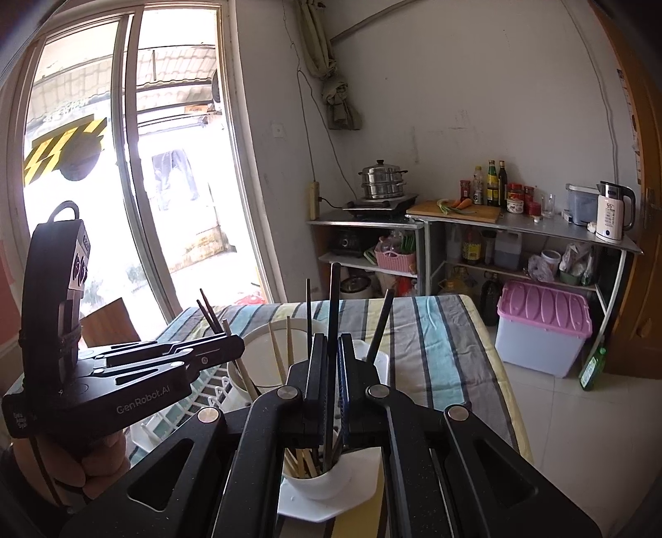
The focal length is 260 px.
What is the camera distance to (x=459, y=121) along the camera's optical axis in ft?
3.724

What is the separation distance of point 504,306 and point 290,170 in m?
1.361

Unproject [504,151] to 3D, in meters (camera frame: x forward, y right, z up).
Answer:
(1.031, 0.969, 0.697)

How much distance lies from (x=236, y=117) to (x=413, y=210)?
1084 mm

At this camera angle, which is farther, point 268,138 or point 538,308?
point 268,138

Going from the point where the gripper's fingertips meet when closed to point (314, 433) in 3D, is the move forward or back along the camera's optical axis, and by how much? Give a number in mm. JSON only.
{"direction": "back", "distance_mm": 64}

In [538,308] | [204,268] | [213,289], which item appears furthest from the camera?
[204,268]

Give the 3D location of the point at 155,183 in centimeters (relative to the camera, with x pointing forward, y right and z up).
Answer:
(219.8, -191.7, 104.2)

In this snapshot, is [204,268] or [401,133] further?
[204,268]

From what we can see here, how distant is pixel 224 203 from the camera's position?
305.0 cm

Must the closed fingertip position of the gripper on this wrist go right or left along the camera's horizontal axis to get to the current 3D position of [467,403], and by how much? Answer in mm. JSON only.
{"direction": "right", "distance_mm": 183}

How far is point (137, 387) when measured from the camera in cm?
8.0

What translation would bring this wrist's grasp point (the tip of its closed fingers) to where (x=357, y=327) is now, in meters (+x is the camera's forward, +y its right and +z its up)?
(0.350, 0.053, -0.057)

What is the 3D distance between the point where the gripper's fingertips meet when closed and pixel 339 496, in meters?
0.191

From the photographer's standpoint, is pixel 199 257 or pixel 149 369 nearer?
pixel 149 369

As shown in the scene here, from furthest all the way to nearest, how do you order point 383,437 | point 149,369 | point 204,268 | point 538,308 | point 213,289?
point 204,268
point 213,289
point 538,308
point 149,369
point 383,437

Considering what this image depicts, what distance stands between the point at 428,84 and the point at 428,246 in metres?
1.034

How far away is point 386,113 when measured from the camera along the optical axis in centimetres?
139.3

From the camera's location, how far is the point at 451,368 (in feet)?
1.109

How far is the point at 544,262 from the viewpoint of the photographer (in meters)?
0.977

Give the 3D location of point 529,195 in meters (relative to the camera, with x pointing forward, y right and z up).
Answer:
(0.999, 1.074, 0.444)

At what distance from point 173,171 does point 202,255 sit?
1.229 m

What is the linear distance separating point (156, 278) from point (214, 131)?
8.297 ft

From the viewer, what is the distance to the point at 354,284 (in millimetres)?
1697

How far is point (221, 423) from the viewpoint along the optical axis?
63 mm

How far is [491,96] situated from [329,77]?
108.4 centimetres

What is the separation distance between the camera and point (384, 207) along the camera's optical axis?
1234 mm
